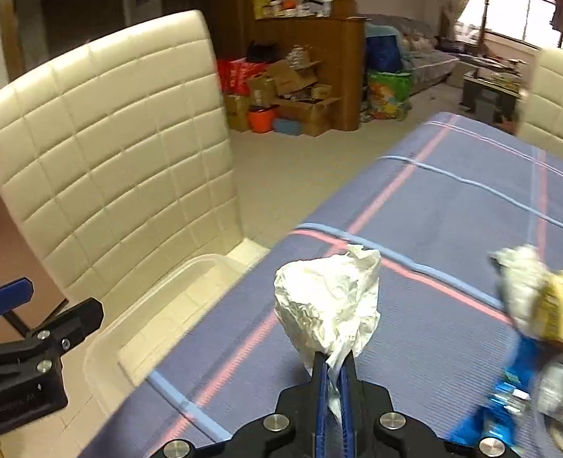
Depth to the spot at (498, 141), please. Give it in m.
0.404 m.

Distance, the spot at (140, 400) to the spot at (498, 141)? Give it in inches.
21.6 in.

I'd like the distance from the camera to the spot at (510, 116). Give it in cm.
241.5 cm.

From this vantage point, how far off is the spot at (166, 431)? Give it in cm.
14.6 cm.

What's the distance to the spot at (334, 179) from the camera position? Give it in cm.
177.0 cm.

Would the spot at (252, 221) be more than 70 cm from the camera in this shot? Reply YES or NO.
YES.

